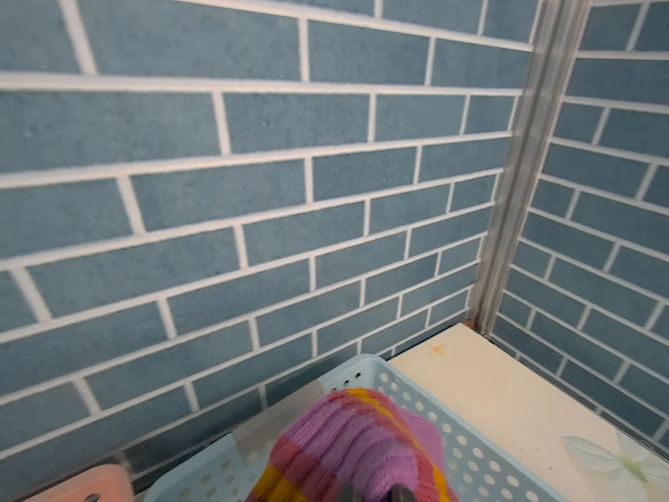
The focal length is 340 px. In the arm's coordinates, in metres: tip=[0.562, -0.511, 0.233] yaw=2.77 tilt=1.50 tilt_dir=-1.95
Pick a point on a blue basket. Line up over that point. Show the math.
Blue basket: at (475, 472)
Going straight down, the gripper lands at: (371, 486)
Gap right in the image: about 0.097 m
Gap up in the image: about 0.110 m
Image right, in the arm's axes = (cos(yaw), sin(yaw)) = (cos(2.77), sin(2.77)) = (-0.932, 0.363)
Image up, in the arm's axes = (-sin(yaw), cos(yaw)) = (-0.363, -0.932)
Move = gap right * image right + gap up * image up = 0.097 * (-0.932, 0.363) + 0.110 * (-0.363, -0.932) = (-0.130, -0.067) m
New position = tip + move = (0.562, -0.511) + (-0.130, -0.067) = (0.432, -0.578) m
Distance to move = sqrt((-0.130)^2 + (-0.067)^2) = 0.146 m
Lined up before moving (within 0.02 m)? 0.146 >= 0.02, so no
